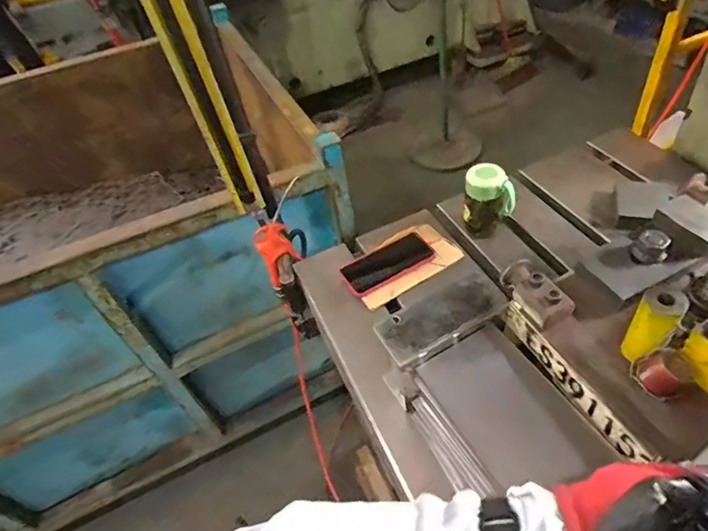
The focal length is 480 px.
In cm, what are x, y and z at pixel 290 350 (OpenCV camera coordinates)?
(-19.5, 26.7, 150.2)

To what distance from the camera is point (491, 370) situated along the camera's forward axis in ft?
1.930

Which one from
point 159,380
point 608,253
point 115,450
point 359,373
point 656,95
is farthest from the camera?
point 115,450

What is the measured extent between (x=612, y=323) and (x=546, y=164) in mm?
483

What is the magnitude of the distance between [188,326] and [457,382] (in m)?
0.995

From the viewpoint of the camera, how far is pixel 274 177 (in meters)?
1.078

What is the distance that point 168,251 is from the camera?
1.078 meters

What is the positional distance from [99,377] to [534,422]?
3.634 ft

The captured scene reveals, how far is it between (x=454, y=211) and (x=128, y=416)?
1090mm

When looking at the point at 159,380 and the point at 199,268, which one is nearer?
the point at 199,268

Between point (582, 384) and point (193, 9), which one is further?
point (193, 9)

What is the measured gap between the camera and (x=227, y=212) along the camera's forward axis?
106.6cm

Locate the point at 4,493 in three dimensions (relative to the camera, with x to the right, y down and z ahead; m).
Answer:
(-0.959, 0.630, 1.381)

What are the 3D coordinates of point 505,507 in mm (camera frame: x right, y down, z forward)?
(110, 175, 336)

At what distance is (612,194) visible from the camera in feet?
2.920

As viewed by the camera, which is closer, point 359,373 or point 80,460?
point 359,373

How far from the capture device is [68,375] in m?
1.222

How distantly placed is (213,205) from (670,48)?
1067mm

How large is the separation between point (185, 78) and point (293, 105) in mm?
645

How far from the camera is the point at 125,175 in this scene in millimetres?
1999

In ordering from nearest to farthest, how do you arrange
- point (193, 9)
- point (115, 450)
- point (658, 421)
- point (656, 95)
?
point (658, 421) → point (193, 9) → point (656, 95) → point (115, 450)

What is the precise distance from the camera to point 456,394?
0.591 m

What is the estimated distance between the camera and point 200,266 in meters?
1.183
